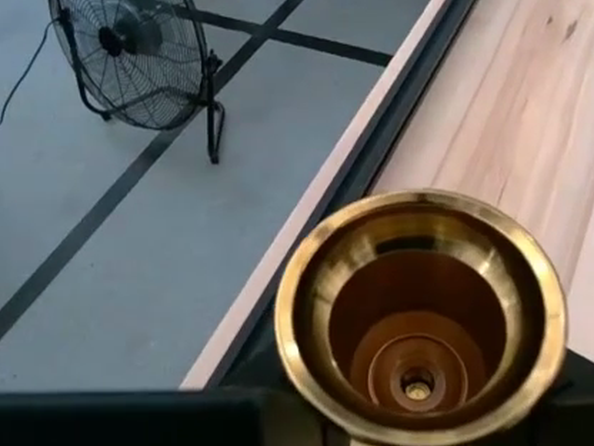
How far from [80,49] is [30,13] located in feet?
3.270

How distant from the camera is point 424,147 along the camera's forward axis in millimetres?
313

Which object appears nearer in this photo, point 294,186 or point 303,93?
point 294,186

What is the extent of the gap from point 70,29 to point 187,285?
0.872m

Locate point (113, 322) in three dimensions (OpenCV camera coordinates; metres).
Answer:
(-0.483, 0.265, 1.302)

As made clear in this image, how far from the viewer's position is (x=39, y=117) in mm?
1843

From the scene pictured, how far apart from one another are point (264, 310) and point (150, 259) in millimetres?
1208

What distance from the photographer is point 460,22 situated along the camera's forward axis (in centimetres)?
36.1

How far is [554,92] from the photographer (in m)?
0.319

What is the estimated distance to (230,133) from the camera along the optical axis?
1.620 meters

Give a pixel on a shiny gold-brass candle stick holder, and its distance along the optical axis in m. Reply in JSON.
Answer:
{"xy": [419, 313], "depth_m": 0.091}

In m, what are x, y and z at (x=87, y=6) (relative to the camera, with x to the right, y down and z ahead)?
(-0.596, -0.624, 1.415)

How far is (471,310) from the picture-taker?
0.261 ft

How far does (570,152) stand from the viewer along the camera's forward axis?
28.7 centimetres

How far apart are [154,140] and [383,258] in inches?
66.18

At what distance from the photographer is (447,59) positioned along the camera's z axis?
1.180ft

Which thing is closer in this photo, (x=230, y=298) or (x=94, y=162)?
(x=230, y=298)

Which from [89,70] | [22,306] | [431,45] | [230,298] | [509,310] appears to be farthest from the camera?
[89,70]
